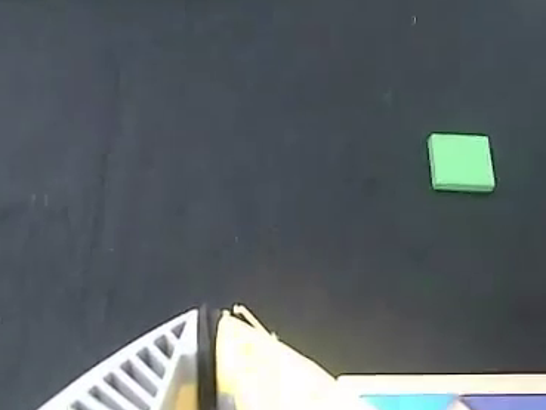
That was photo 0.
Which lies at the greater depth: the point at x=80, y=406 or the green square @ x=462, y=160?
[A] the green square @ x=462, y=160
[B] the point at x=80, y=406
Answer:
A
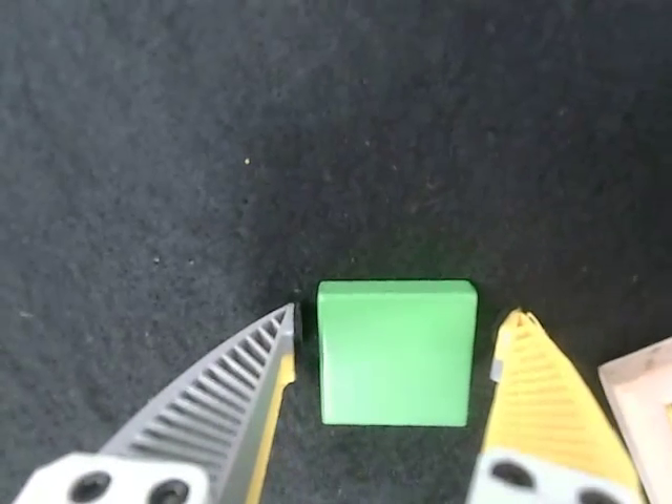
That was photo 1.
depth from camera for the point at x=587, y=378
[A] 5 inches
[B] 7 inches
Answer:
A
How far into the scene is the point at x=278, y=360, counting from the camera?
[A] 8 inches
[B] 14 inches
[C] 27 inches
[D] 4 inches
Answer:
D
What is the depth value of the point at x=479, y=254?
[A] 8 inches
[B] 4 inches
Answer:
B
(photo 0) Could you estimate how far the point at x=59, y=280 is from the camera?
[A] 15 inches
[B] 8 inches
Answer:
A
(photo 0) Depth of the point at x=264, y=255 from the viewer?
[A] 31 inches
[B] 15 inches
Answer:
B
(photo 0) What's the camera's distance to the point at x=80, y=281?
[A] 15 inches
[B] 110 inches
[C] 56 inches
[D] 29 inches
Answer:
A
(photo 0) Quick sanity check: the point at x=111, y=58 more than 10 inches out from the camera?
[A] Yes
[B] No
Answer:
A
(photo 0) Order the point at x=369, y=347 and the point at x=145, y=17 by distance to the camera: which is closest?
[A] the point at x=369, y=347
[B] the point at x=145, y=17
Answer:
A
